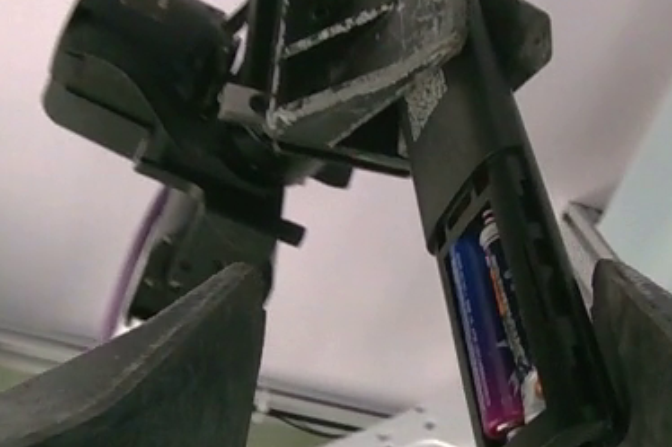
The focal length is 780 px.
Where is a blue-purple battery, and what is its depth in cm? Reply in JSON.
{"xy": [495, 385], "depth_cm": 14.4}
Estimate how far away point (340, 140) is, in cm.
23.2
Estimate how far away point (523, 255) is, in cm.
14.5
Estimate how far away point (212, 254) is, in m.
0.36
